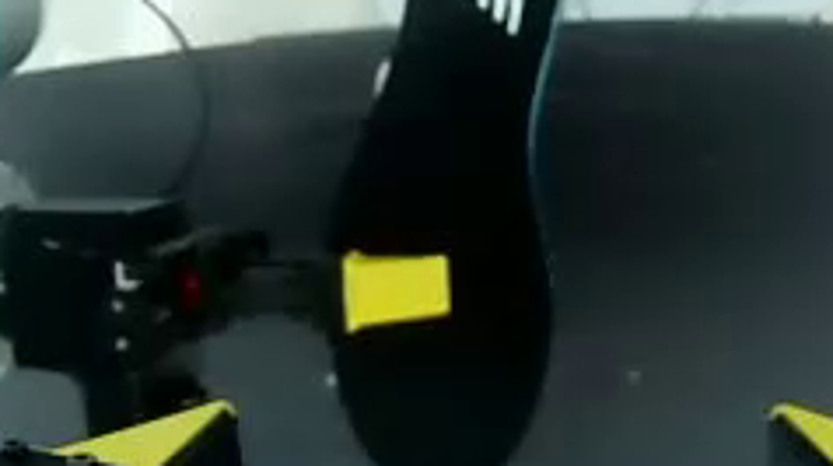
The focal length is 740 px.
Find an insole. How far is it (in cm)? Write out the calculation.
Location: (442, 390)
Edges: (351, 167), (529, 176)
Apparent size = √((529 - 351)² + (176 - 167)²) = 178 px
Physical size ≈ 6.8 cm
Distance = focal length · physical size / apparent size = 740 · 6.8 / 178 = 28.3 cm
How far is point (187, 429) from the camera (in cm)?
9.4
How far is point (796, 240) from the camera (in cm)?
51.9
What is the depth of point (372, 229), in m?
0.277
